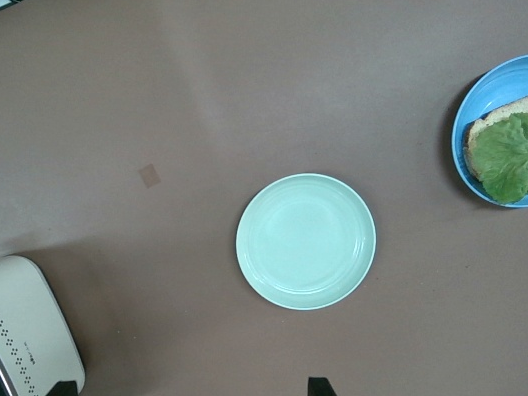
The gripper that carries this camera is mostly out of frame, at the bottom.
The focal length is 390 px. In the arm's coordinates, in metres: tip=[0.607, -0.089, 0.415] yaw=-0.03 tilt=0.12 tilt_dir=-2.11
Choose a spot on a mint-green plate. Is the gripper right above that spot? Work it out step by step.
Mint-green plate: at (305, 241)
Where the gripper would land: (230, 228)
Error right in the image ≈ 0.112 m
Error up in the image ≈ -0.020 m
Image right, in the arm's axes = (cos(yaw), sin(yaw)) = (cos(-0.03), sin(-0.03)) = (1.000, -0.030)
Image up, in the arm's axes = (-sin(yaw), cos(yaw)) = (0.030, 1.000)
Move = error right · image right + error up · image up = 0.112 · (1.000, -0.030) + (-0.020) · (0.030, 1.000) = (0.111, -0.023) m
Target = tip + move = (0.607, -0.089) + (0.111, -0.023) = (0.718, -0.112) m
Length of the move = √(0.111² + (-0.023)²) = 0.113 m
Lined up (within 0.02 m)? 0.113 ≥ 0.02, so no
